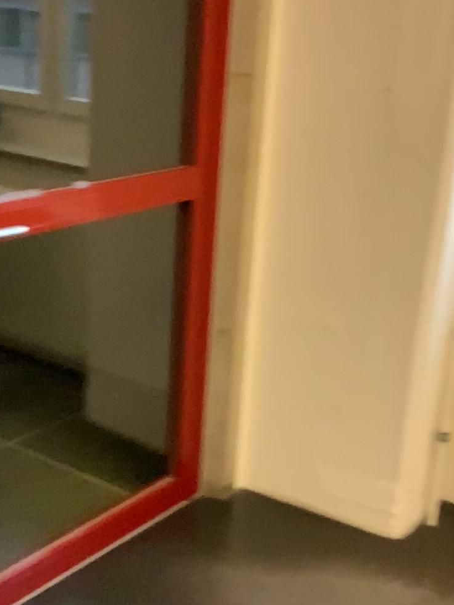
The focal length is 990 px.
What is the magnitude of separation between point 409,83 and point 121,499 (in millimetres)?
1513

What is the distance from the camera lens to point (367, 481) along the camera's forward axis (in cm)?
306

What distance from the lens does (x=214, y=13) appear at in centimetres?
279

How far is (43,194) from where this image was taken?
2461 millimetres

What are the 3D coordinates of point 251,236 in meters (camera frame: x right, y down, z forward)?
(0.08, -0.20, 3.03)

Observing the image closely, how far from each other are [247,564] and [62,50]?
82.9 inches

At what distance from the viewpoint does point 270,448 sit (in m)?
3.21

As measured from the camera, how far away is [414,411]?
9.77 feet

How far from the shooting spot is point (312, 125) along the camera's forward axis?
2879 mm

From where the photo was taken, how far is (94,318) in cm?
366

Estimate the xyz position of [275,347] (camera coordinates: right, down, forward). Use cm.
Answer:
(15, 14, 312)

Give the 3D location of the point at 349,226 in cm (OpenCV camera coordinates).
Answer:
(35, -22, 290)

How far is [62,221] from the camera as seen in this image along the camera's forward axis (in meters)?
2.36

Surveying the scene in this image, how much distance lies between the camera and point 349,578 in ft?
9.33
